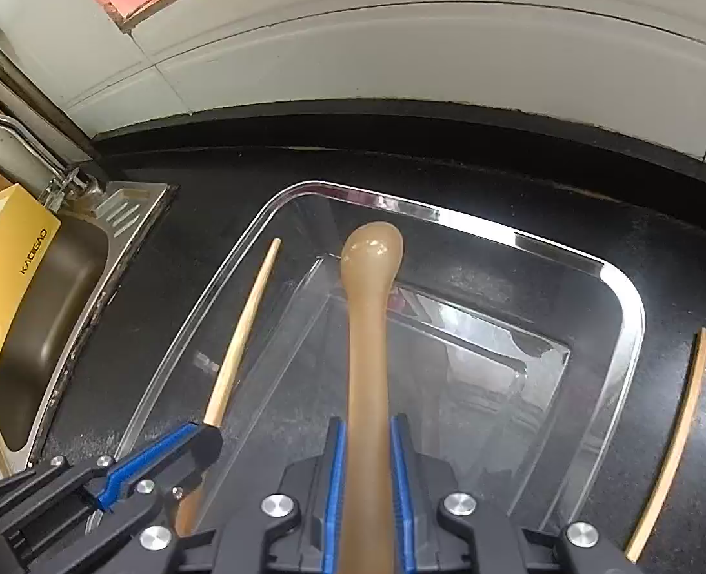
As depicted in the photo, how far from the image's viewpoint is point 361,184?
277mm

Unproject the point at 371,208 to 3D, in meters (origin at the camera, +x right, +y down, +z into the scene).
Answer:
(0.009, -0.041, 0.204)

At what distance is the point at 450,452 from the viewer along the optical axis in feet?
0.546

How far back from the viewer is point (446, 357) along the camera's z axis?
19.0 centimetres

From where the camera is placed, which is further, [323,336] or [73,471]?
[323,336]

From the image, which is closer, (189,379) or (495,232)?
(495,232)

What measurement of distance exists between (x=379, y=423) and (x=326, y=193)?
14.2 centimetres

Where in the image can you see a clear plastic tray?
(625, 323)

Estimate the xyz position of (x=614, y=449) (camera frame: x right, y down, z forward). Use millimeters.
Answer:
(120, 71, 141)

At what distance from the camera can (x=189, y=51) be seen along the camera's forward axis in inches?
11.06

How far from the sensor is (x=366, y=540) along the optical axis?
0.095 meters

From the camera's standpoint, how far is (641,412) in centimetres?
14.4

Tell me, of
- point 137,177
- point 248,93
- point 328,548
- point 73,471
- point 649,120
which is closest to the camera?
point 328,548

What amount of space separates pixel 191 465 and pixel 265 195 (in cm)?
22.6

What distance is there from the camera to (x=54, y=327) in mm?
356

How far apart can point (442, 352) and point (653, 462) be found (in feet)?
0.398

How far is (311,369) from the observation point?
212 millimetres

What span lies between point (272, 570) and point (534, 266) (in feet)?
0.507

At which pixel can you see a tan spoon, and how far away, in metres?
(367, 336), 0.132 metres
